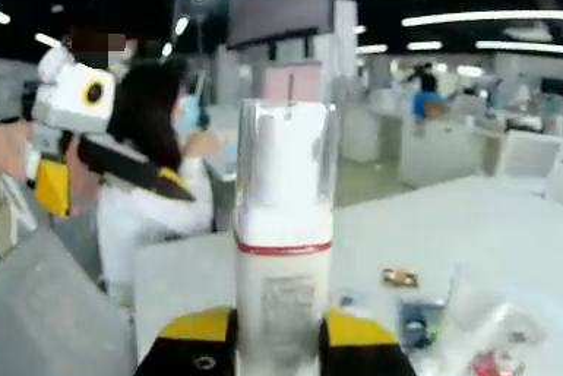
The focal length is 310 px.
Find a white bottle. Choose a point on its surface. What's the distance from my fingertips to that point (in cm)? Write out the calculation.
Where the fingertips would meet: pixel (305, 295), depth ≈ 12.8 cm
White bottle: pixel (287, 139), depth ≈ 8.2 cm
Ahead = object depth - fingertip depth = 8.2 - 12.8 = -4.6 cm
Right of the fingertips ≈ -0.9 cm
Down from the fingertips ≈ -6.3 cm
Distance = √(ahead² + right² + down²) = √((-4.6)² + (-0.9)² + (-6.3)²) = 7.9 cm
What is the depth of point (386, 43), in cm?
530.7
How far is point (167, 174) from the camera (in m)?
0.312
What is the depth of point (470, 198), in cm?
83.6
